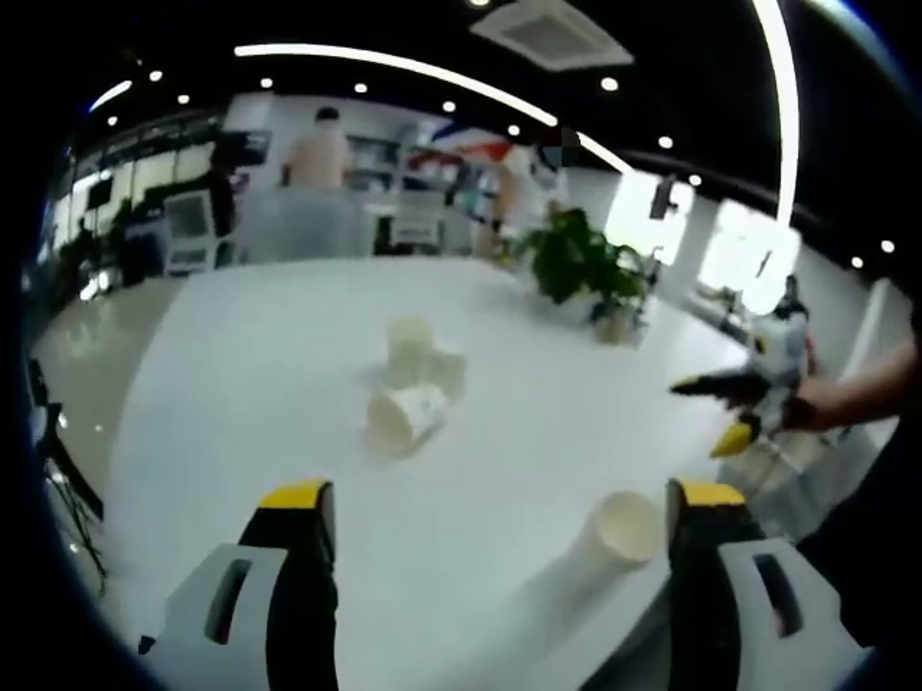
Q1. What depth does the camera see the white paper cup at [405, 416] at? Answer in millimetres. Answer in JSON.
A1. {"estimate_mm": 321}

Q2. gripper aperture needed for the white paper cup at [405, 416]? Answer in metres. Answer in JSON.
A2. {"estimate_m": 0.068}

